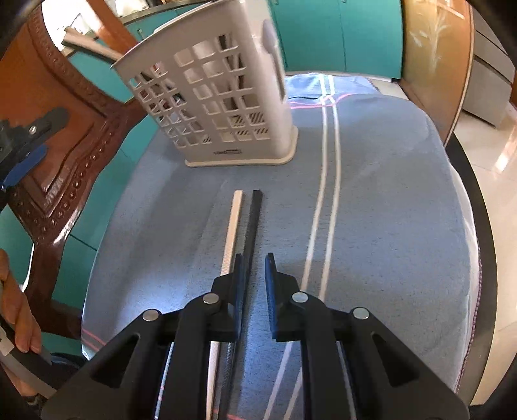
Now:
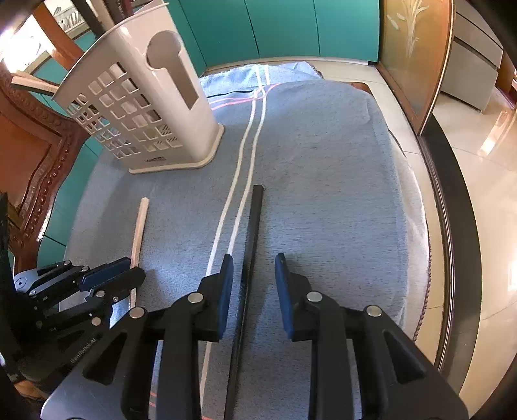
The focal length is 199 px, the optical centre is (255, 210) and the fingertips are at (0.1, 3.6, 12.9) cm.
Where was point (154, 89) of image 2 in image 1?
[262, 72]
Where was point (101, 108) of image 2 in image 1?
[182, 84]
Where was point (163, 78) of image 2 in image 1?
[268, 64]
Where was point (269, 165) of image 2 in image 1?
[356, 166]
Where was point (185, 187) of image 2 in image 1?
[267, 182]
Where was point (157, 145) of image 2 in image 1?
[239, 136]
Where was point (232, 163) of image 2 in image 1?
[316, 162]
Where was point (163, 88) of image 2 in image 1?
[268, 73]
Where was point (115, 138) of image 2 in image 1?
[185, 122]
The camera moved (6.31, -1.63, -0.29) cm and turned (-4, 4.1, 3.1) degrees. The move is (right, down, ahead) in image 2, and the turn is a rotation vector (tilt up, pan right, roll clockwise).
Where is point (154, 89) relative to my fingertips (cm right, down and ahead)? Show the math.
In image 1: (262, 72)
Lens distortion: too large to triangulate
Depth by eye ≈ 11.1 cm
Right of the camera ≈ -7.4 cm
Down from the camera ≈ -8.7 cm
Offset = (right, down, depth) - fingertips = (-7.4, -8.7, 11.1) - (0.1, 3.6, 12.9) = (-7.5, -12.3, -1.8) cm
If I closed now, would that point be between the fingertips? no
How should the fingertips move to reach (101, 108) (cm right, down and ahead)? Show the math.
In image 1: (182, 84)
Lens distortion: too large to triangulate
Depth by eye ≈ 11.9 cm
Right of the camera ≈ -13.6 cm
Down from the camera ≈ -9.0 cm
Offset = (right, down, depth) - fingertips = (-13.6, -9.0, 11.9) - (0.1, 3.6, 12.9) = (-13.7, -12.6, -1.0) cm
If I closed now, would that point be between the fingertips? no
